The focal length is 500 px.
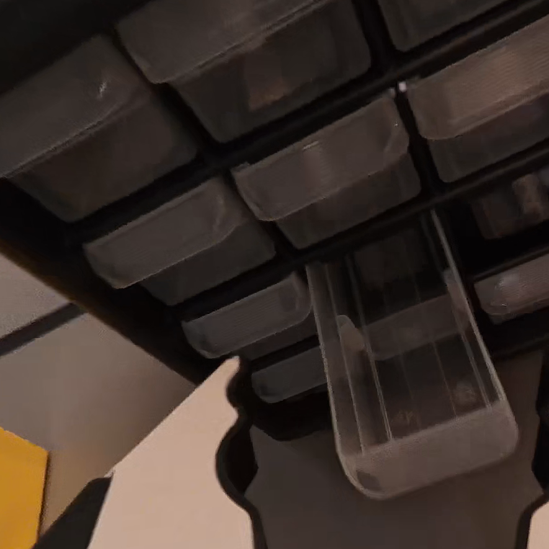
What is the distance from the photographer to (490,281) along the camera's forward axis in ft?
0.69

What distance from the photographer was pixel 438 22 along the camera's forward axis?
0.489ft

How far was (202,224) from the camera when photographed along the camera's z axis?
0.603 feet

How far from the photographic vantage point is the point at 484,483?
0.21 metres

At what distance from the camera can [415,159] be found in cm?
17.6

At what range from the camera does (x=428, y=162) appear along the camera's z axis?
0.18 m

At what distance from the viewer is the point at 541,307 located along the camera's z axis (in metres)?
0.23
